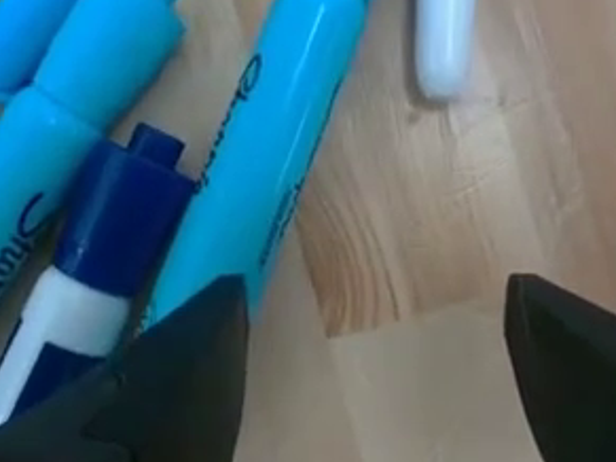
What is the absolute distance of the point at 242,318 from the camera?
0.10 meters

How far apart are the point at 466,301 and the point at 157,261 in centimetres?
5.7

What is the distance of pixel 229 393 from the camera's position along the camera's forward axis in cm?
9.3

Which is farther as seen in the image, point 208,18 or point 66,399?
point 208,18

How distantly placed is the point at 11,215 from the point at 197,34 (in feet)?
0.15

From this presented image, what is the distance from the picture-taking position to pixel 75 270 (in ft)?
0.38

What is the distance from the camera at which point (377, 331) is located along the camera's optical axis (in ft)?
0.42

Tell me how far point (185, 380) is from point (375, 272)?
62mm

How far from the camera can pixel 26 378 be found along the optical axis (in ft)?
0.38

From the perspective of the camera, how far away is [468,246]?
0.13 meters

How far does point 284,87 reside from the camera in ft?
0.37

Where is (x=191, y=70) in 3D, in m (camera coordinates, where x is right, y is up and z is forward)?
(-0.022, 0.030, 0.128)

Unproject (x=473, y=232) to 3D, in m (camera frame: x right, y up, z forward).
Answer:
(0.031, 0.000, 0.129)

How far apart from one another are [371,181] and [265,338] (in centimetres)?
3.5

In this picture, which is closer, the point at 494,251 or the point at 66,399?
the point at 66,399

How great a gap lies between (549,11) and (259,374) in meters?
0.09

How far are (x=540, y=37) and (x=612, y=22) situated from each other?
0.047 ft

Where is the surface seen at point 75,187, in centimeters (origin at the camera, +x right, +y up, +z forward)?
(-4.0, 0.8, 11.9)

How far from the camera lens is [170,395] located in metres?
0.07

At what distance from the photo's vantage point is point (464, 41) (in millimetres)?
121
